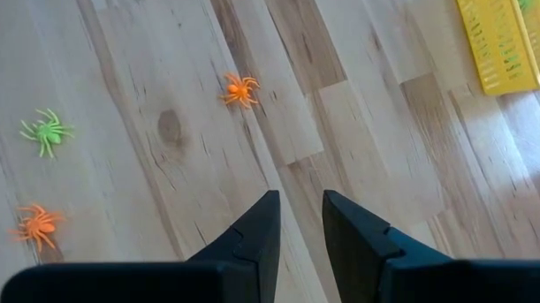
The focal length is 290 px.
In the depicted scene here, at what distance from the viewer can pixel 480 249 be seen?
243 mm

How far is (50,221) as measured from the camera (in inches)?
8.02

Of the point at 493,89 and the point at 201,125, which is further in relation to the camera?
the point at 493,89

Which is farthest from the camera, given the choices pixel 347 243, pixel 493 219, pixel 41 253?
pixel 493 219

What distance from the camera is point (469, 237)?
243 millimetres

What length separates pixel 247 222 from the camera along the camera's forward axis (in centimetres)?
7.7

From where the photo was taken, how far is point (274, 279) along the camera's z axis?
8.5 centimetres

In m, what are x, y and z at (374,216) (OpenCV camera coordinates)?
(0.030, 0.019, 0.081)

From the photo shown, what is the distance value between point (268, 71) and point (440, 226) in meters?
0.20

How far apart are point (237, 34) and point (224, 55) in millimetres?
22

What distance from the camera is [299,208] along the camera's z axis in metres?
0.23

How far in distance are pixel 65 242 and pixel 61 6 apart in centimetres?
17.7

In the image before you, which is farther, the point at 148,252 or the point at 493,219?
the point at 493,219

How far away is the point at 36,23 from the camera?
220mm

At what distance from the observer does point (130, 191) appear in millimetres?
213

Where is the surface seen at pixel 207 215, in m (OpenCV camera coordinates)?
(-0.047, 0.048, 0.218)

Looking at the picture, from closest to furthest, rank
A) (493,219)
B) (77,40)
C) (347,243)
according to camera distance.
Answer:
(347,243) < (77,40) < (493,219)

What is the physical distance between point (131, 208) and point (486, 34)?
328mm

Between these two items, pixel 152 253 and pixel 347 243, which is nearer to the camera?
pixel 347 243

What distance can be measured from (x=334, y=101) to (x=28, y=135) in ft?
0.76

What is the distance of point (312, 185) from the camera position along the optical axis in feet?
0.76

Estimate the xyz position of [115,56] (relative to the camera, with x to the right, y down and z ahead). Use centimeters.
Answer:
(-12.0, -7.3, 22.5)

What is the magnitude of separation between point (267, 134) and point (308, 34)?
0.10 metres
